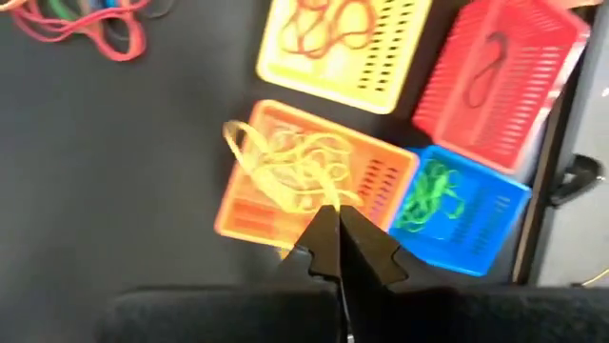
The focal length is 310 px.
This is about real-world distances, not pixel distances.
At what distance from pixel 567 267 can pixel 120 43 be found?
2.166 ft

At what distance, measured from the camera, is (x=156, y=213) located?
0.921 feet

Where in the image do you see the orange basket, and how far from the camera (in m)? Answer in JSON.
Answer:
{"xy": [314, 179], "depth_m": 0.311}

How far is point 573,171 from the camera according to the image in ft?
1.348

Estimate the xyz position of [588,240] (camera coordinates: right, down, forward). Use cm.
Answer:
(44.7, 10.9, 48.0)

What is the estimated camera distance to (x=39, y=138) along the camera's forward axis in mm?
238

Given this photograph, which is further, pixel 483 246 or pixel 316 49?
pixel 483 246

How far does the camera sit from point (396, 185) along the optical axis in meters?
0.289

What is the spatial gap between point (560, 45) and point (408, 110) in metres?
0.158

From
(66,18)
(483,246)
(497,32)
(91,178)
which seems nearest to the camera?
(66,18)

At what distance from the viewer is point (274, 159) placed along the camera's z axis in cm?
29.2

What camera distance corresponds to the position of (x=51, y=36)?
22.2 centimetres

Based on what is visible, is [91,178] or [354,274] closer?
[354,274]

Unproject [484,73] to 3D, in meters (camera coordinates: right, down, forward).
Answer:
(0.200, -0.107, 0.337)

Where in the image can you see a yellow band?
(249, 159)

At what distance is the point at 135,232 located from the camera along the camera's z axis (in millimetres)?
280

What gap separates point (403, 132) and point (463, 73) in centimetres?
8.4

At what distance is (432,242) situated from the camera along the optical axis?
0.368 m

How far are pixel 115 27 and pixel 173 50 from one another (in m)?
0.042
